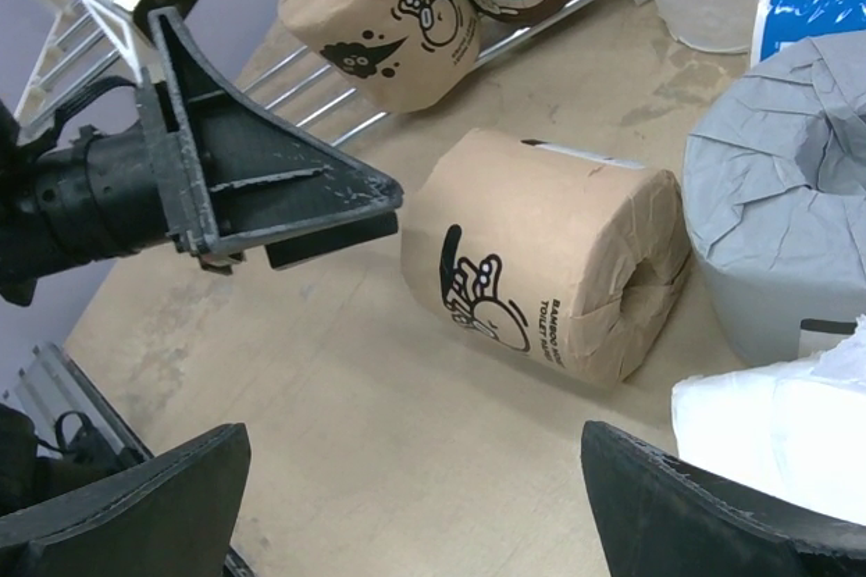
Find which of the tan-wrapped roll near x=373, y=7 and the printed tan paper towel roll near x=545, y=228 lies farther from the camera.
Farther: the tan-wrapped roll
